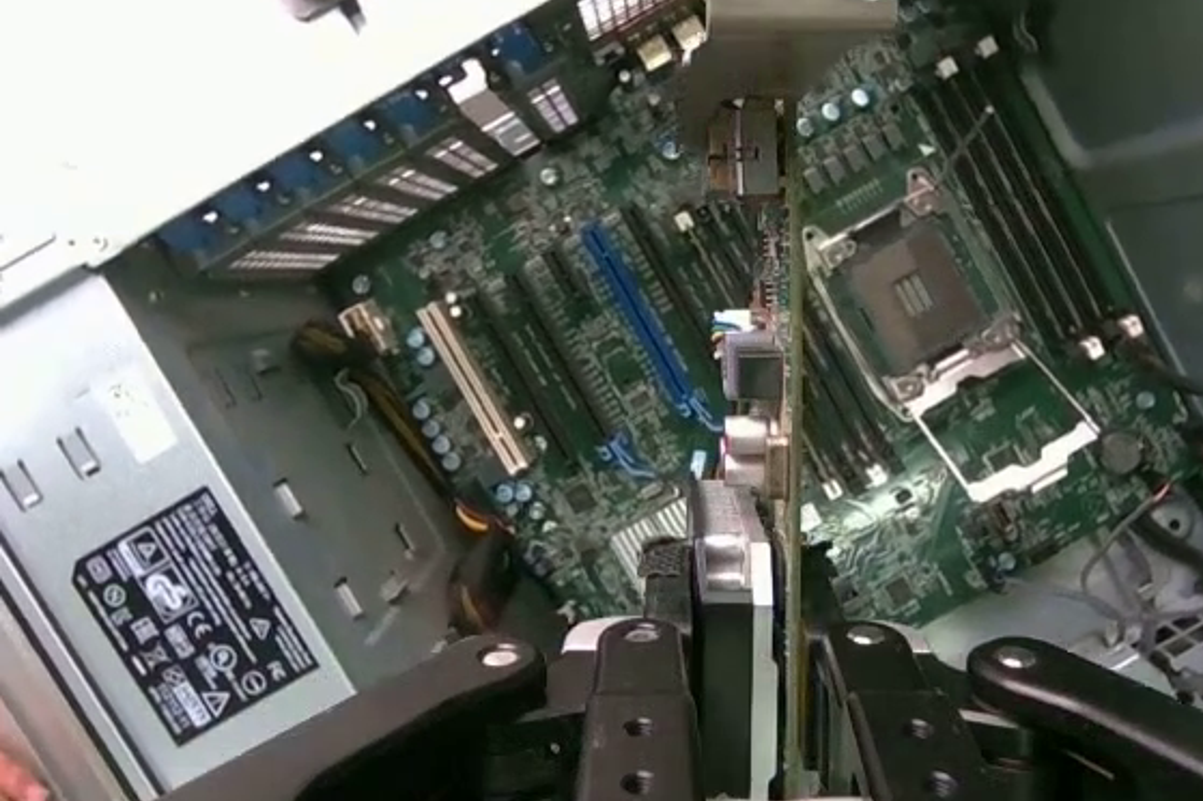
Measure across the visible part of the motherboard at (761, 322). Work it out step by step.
Actual size ≈ 29.2 cm
Endpoints: (618, 81), (935, 614)
Size in pixels = sqrt((935 - 618)^2 + (614 - 81)^2) = 620 px
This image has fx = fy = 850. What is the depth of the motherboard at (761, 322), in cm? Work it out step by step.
Depth = focal length * actual size / size in pixels = 850 * 29.2 / 620 = 40.0 cm
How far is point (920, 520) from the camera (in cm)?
40.1
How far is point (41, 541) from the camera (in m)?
0.250
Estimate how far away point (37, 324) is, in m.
0.247
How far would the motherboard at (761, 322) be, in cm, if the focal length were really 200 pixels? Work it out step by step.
Depth = focal length * actual size / size in pixels = 200 * 29.2 / 620 = 9.4 cm
